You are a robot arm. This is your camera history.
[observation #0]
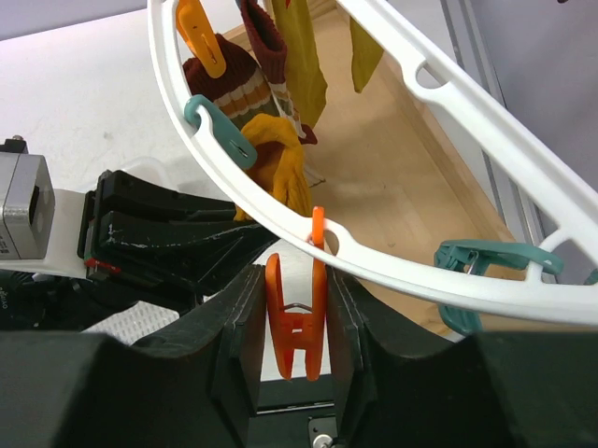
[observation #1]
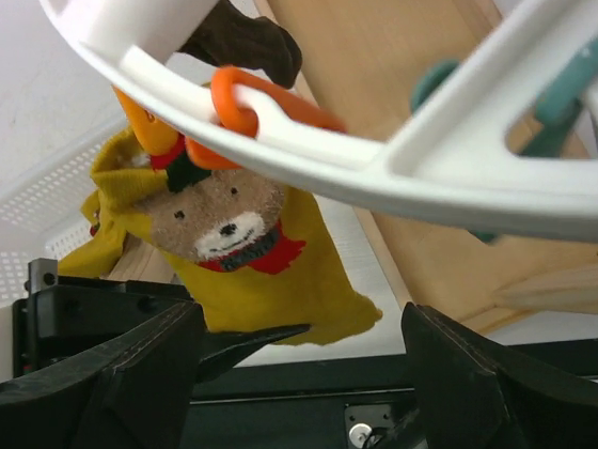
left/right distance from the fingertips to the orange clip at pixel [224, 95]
13 mm to the left.

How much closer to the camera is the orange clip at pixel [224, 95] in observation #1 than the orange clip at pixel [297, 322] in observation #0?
48 mm.

